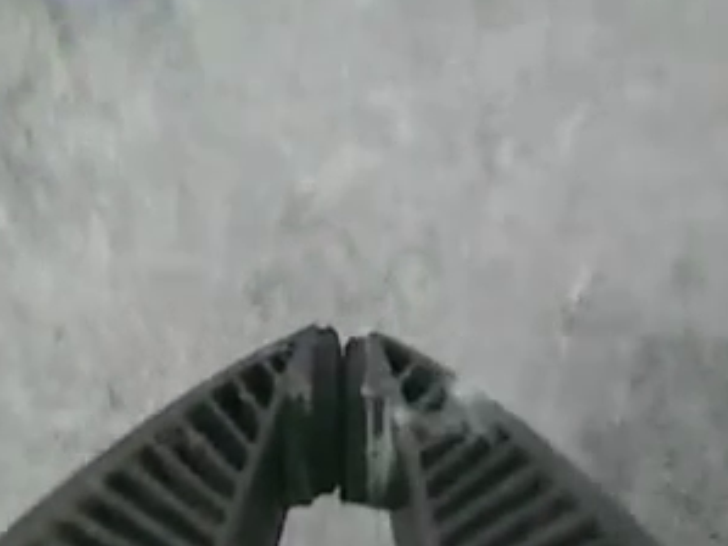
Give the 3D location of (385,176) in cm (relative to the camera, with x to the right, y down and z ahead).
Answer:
(0.6, -2.5, 28.2)

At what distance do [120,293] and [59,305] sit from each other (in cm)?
1.4

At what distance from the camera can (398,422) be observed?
0.371 ft

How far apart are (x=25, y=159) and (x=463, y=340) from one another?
118mm

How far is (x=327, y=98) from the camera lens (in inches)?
11.33

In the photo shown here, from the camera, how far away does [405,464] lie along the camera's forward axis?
0.110 meters

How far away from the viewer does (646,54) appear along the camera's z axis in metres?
0.298

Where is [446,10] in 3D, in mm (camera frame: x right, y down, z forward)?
(23, -72, 298)

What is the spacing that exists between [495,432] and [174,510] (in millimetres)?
34

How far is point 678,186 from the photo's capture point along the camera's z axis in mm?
286

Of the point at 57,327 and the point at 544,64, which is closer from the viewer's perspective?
the point at 57,327

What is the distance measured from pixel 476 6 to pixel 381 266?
81 millimetres

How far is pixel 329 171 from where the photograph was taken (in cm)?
28.2

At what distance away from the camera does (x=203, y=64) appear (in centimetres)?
28.9

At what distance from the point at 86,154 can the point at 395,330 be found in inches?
3.53

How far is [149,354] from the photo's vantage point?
265 millimetres

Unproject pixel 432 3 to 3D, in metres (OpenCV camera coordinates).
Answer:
(0.019, -0.074, 0.299)

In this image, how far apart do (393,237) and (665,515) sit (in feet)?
0.305

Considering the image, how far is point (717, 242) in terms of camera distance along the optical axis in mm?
282
